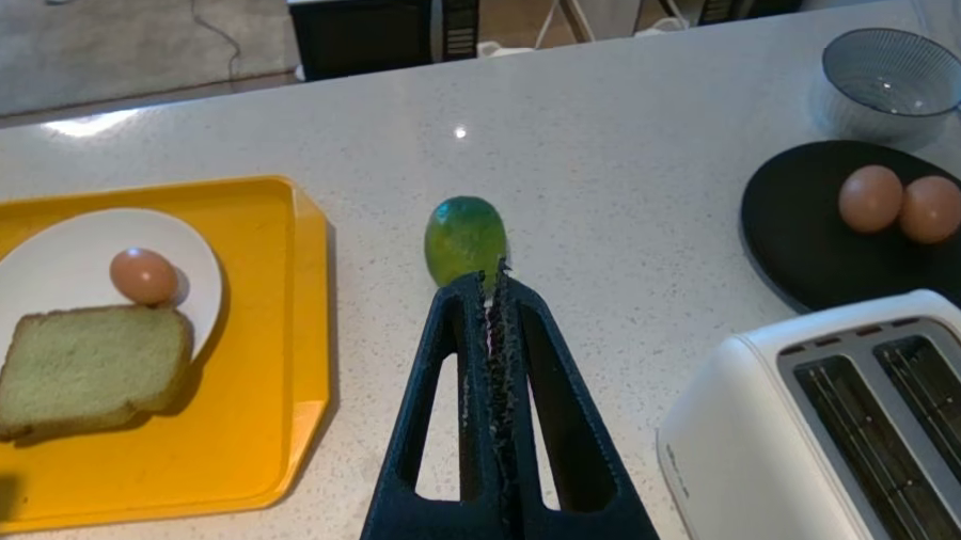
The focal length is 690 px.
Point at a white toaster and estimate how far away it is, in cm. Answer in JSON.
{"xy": [896, 480], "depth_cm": 30.7}
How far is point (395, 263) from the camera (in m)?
0.57
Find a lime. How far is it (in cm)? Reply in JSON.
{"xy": [465, 239], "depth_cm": 50.7}
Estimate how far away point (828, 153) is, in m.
0.59
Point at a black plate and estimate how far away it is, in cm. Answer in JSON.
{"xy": [881, 254], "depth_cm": 53.8}
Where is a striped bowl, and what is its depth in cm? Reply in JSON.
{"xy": [893, 79], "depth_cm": 60.3}
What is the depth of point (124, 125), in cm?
66.6
